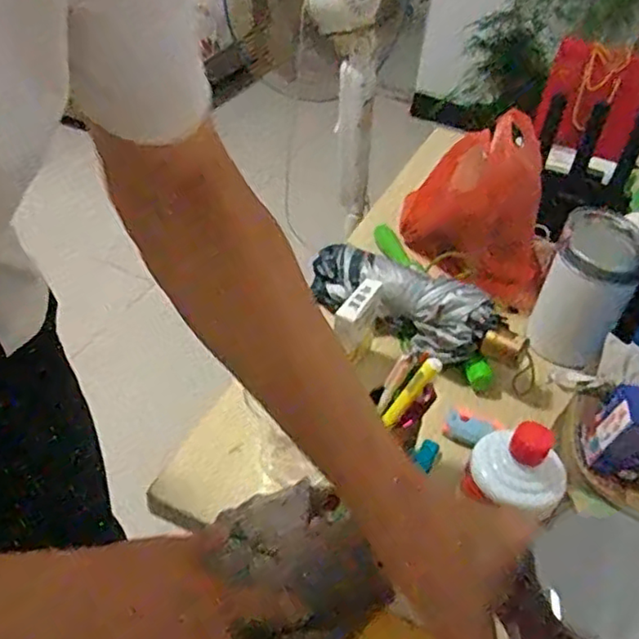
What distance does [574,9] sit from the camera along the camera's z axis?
7.784ft

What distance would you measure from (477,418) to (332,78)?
1.045 meters

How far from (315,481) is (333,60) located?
114.3 centimetres

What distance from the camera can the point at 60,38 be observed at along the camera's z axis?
0.275 metres

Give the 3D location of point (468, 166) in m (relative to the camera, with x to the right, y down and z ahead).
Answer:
(0.208, -0.214, 0.886)

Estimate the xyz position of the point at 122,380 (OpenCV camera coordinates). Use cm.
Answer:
(-21.7, 6.7, 69.6)

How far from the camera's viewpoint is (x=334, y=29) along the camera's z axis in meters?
1.320

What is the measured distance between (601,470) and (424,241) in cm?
48.7

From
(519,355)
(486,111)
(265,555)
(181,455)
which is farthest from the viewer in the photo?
(486,111)

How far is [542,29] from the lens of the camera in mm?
2467

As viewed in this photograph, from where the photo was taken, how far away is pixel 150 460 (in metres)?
0.679

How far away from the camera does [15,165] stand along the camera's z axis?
0.306 metres

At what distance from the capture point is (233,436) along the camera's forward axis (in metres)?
0.682

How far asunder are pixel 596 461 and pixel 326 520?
0.258m

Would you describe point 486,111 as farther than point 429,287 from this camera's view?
Yes

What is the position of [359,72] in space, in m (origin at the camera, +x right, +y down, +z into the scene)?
(0.090, -0.548, 1.405)

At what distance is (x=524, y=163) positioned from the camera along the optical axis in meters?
0.816

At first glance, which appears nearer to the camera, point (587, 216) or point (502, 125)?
point (502, 125)

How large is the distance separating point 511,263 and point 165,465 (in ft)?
1.778

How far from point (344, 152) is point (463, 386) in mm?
952

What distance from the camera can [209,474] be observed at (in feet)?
2.195

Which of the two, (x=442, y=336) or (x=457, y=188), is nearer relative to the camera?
(x=442, y=336)

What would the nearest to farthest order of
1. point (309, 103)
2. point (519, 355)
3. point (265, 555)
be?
point (265, 555) < point (519, 355) < point (309, 103)
